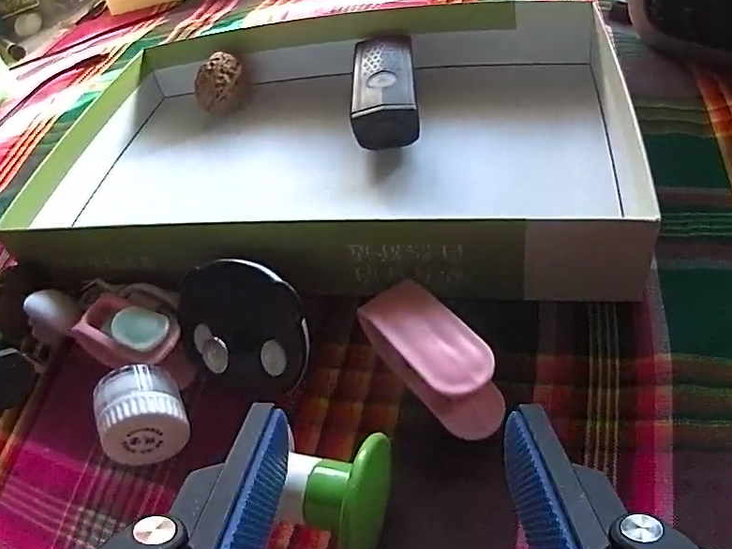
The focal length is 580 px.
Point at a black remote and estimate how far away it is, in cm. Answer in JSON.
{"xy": [384, 91], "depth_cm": 22.3}
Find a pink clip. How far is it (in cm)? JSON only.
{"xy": [431, 355], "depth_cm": 13.9}
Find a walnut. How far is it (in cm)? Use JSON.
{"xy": [218, 79], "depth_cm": 26.0}
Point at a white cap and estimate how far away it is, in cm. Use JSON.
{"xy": [141, 416], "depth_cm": 14.0}
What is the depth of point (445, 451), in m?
0.147
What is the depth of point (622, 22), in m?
0.289
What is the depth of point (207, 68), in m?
0.258
